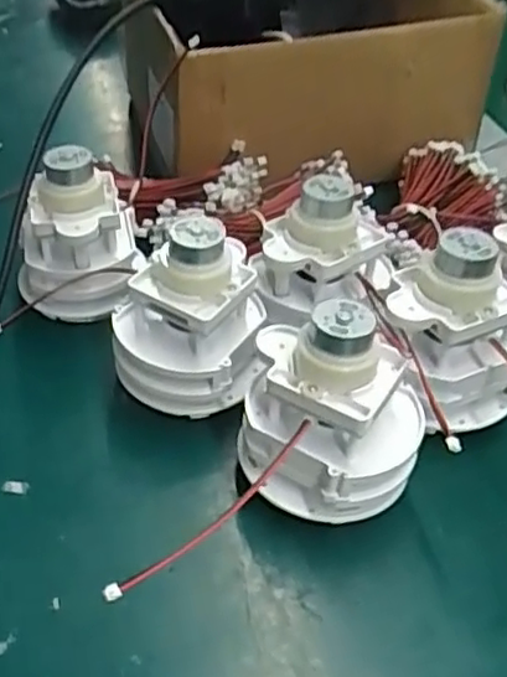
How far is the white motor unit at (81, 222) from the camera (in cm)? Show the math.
Edge pixels: (78, 144), (78, 323)
Physical span ≈ 9.4 cm
Span in the image = 323 - 144 = 179 px
Focal length ≈ 780 px
Distance = focal length × physical span / span in the image = 780 × 9.4 / 179 = 41.0 cm
